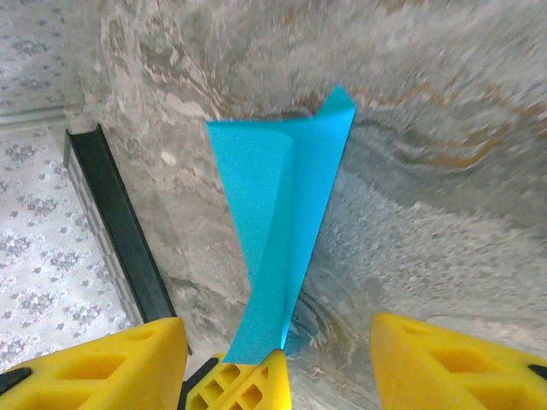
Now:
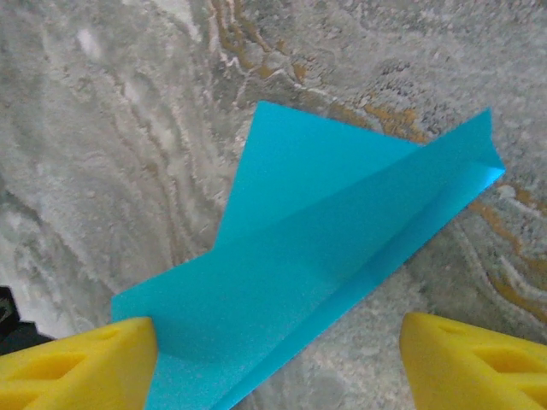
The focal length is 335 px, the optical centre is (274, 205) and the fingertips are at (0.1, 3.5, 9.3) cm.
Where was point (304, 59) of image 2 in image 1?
[258, 97]
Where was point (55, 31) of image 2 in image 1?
[151, 161]
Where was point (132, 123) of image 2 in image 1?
[206, 189]
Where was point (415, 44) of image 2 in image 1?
[295, 57]
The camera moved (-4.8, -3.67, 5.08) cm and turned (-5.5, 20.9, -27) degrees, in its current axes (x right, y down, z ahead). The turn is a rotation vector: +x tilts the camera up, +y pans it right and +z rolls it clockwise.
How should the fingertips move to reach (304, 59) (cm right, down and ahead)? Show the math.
Same point in image 1: (258, 97)
Lens distortion: small
Without the rotation = (258, 97) rotated by (5.5, -20.9, 27) degrees = (196, 28)
Parallax in x = 196 - 304 = -108 px
Pixels from centre = 196 - 274 = -78 px
Depth = (focal length · move right - pixels from centre · move ahead) / parallax = (335 · (-4.8) - (-78) · 5.08) / (-108) = (-1608 - (-396.24)) / (-108) = -1211.76 / (-108) = 11.2 cm
Right of the camera = (x - centre x) · depth / focal length = (304 - 274) · 11.2 / 335 = 1.0 cm
Down from the camera = (y - centre y) · depth / focal length = (59 - 205) · 11.2 / 335 = -4.9 cm
From the fingertips = (right, down, depth) - fingertips = (1.0, -4.9, 11.2) - (0.1, 3.5, 9.3) = (0.9, -8.4, 1.9) cm
Would the fingertips close on that exact spot? no
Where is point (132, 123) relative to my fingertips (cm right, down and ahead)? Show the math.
Same point in image 1: (206, 189)
Lens distortion: small
Without the rotation = (206, 189) rotated by (5.5, -20.9, 27) degrees = (91, 87)
Parallax in x = 91 - 132 = -41 px
Pixels from centre = 91 - 274 = -183 px
Depth = (focal length · move right - pixels from centre · move ahead) / parallax = (335 · (-4.8) - (-183) · 5.08) / (-41) = (-1608 - (-929.64)) / (-41) = -678.36 / (-41) = 16.5 cm
Right of the camera = (x - centre x) · depth / focal length = (132 - 274) · 16.5 / 335 = -7.0 cm
Down from the camera = (y - centre y) · depth / focal length = (123 - 205) · 16.5 / 335 = -4.0 cm
From the fingertips = (right, down, depth) - fingertips = (-7.0, -4.0, 16.5) - (0.1, 3.5, 9.3) = (-7.1, -7.5, 7.2) cm
Would the fingertips close on that exact spot? no
